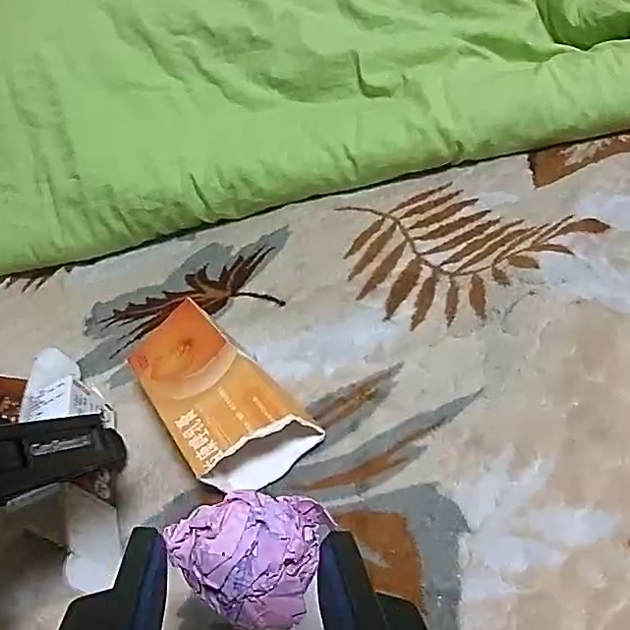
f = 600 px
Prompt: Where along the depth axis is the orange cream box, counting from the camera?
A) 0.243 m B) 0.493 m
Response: A)

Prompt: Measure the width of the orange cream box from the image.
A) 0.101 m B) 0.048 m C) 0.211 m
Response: B)

